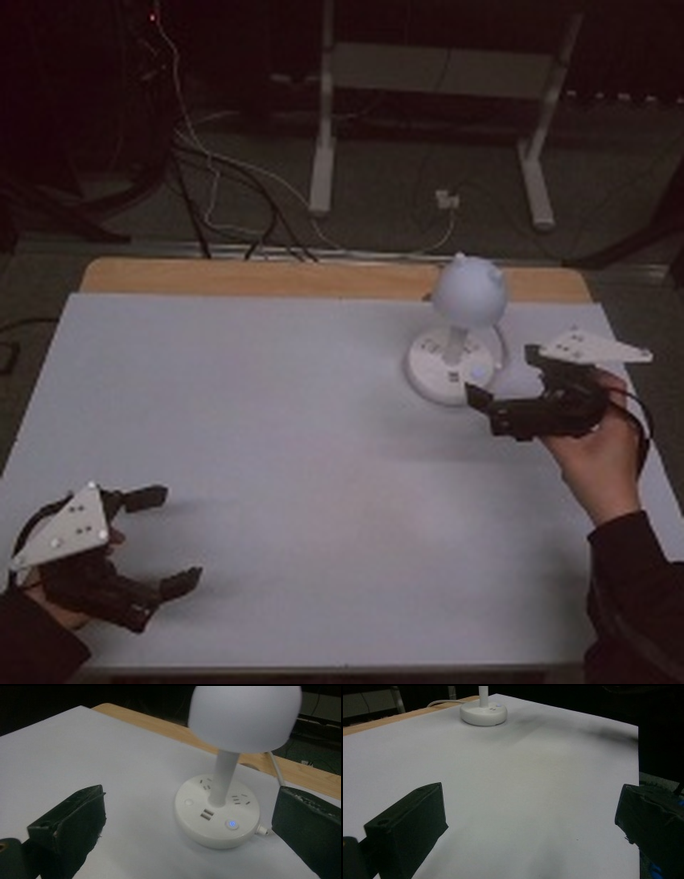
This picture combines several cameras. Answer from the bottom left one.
Relative to the camera, the stem near (223, 777) sits at a depth of 20 centimetres.
When the spot at pixel (138, 784) and the spot at pixel (37, 738) are compared by distance to the camera, the closer is the spot at pixel (138, 784).
The segment joining the spot at pixel (37, 738) and the stem near (223, 777) has a length of 46 centimetres.
From where the picture was taken, the spot at pixel (26, 719) is about 68 centimetres away.
As for the spot at pixel (250, 853) and the spot at pixel (291, 712), the farther away is the spot at pixel (250, 853).
The straight-line distance between the spot at pixel (138, 784) and the spot at pixel (250, 853) is 20 centimetres.
